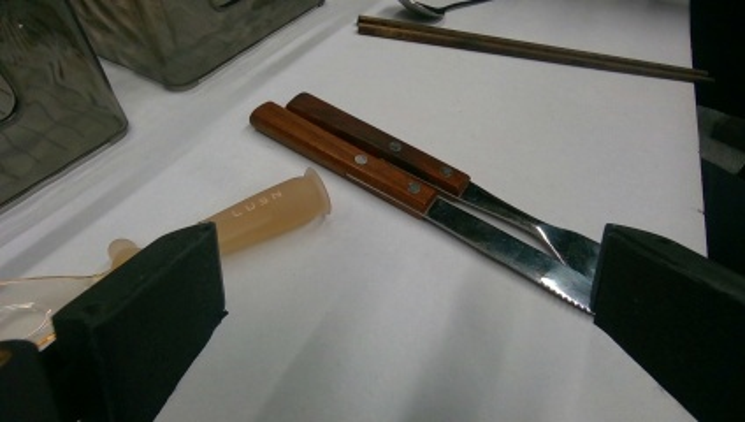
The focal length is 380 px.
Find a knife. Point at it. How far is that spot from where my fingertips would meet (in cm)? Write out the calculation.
Where the fingertips would meet: pixel (405, 236), depth ≈ 11.4 cm
Knife: pixel (317, 145), depth ≈ 17.7 cm
Forward = object depth - fingertip depth = 17.7 - 11.4 = 6.3 cm
Right of the fingertips ≈ -3.5 cm
Down from the fingertips ≈ -3.8 cm
Distance = sqrt(forward^2 + right^2 + down^2) = sqrt(6.3^2 + (-3.5)^2 + (-3.8)^2) = 8.1 cm
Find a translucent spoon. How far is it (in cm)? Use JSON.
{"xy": [285, 206], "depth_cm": 14.8}
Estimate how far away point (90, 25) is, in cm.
20.0
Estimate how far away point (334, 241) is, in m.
0.156
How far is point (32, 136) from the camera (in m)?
0.148
